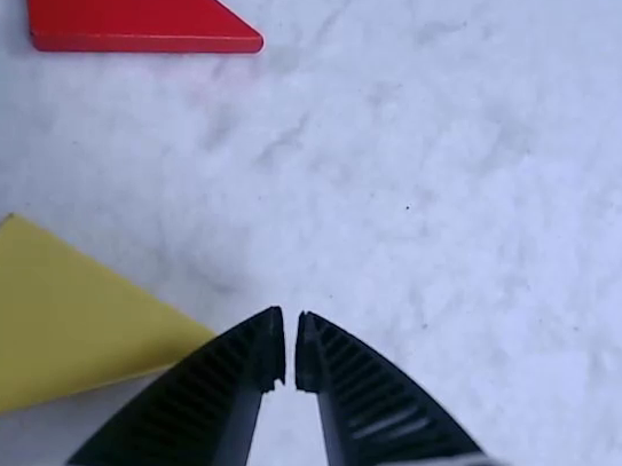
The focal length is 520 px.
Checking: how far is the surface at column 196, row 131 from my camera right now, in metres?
0.163 m or so.

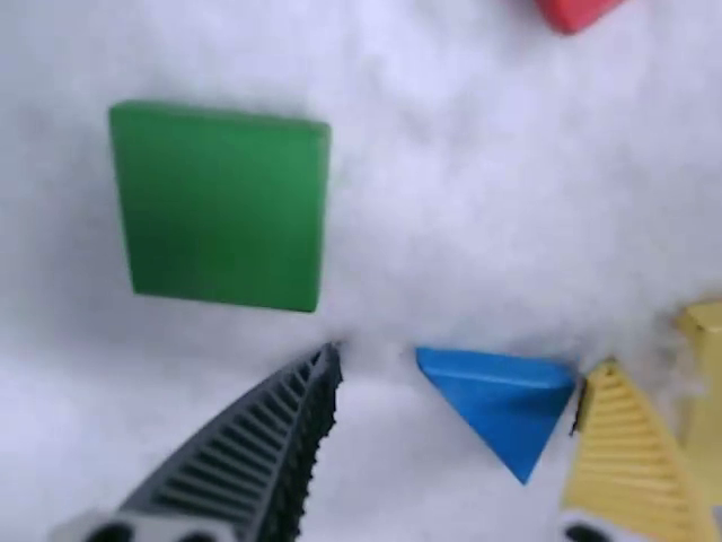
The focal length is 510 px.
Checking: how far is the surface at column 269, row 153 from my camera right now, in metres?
0.085 m or so.

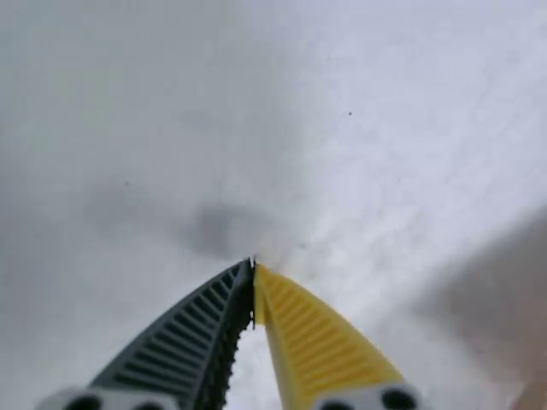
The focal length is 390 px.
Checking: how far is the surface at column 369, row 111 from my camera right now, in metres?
0.125 m or so.

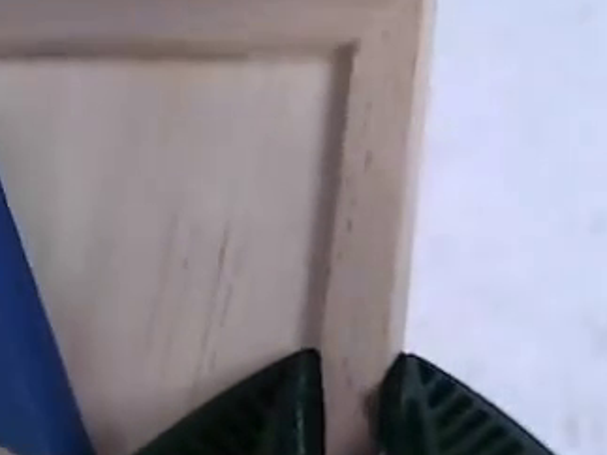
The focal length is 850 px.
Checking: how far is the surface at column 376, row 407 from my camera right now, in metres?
0.132 m or so.

